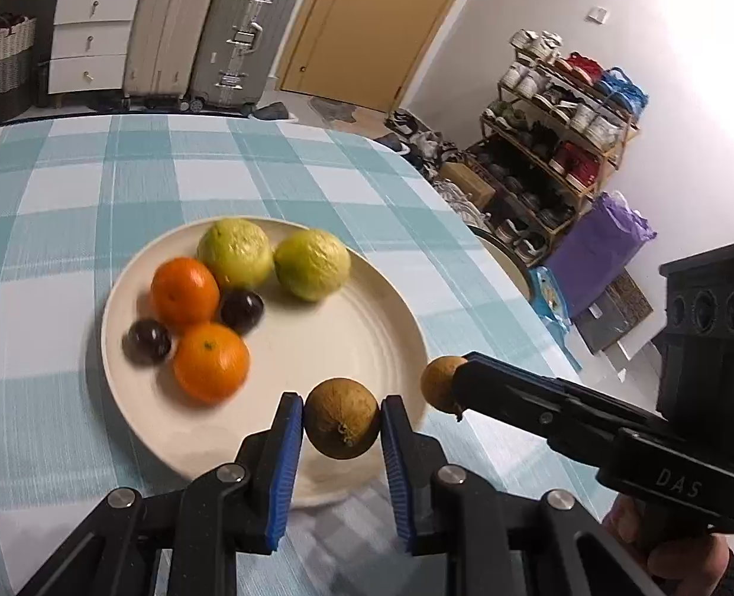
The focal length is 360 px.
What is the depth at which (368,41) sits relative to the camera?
2386 millimetres

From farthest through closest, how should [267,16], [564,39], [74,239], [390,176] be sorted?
1. [564,39]
2. [267,16]
3. [390,176]
4. [74,239]

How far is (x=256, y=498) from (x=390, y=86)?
3.330 metres

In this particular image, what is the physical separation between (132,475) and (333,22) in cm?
295.5

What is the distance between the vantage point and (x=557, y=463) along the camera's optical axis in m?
0.289

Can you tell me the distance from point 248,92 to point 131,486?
6.904 feet

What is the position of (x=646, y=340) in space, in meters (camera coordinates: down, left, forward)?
(0.211, -1.500, 1.506)

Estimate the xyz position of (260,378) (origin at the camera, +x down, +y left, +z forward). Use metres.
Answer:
(0.052, 0.069, 0.225)

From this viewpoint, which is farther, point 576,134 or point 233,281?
point 576,134

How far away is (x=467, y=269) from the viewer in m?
0.443

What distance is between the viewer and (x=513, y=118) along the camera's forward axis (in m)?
1.747

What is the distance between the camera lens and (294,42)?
2.172 m

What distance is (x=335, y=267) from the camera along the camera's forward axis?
0.860 ft

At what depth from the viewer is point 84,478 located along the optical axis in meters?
0.133

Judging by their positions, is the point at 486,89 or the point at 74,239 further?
the point at 486,89

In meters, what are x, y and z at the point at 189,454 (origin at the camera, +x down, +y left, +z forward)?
(0.084, 0.094, 0.166)

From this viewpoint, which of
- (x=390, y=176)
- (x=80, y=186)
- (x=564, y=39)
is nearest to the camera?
(x=80, y=186)

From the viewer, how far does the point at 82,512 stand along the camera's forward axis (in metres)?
0.120

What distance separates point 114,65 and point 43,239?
1.824 meters

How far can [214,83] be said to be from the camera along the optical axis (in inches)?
62.90

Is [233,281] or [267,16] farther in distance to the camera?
[267,16]

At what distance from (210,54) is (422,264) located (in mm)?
1838

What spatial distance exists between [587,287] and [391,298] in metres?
1.599
